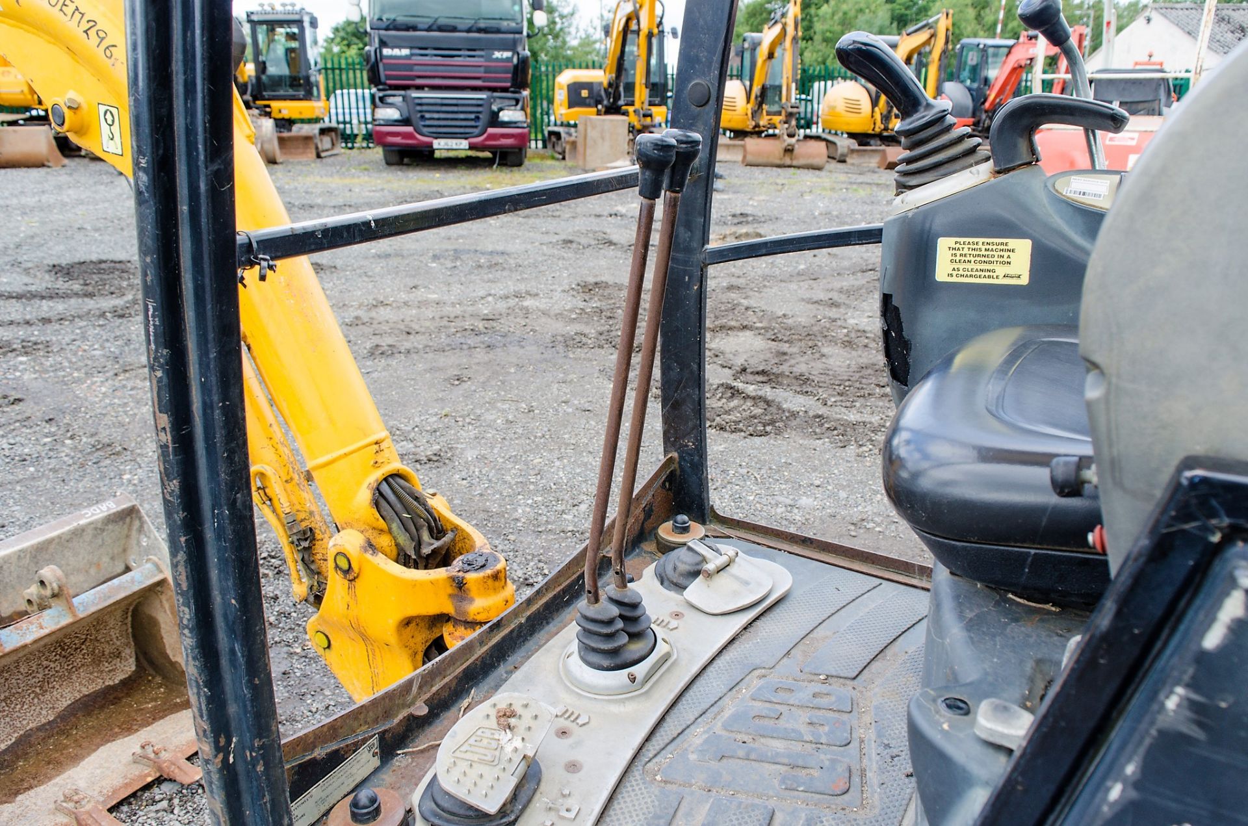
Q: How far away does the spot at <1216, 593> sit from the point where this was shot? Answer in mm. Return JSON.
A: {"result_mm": 947}
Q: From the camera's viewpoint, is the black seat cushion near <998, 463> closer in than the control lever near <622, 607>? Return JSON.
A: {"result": true}
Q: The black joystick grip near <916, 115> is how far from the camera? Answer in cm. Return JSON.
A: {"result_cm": 183.8}
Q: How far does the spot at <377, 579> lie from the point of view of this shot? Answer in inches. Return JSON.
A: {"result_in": 71.8}
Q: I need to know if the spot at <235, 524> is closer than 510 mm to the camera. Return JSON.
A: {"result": false}
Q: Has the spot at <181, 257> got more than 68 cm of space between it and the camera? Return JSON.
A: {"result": true}
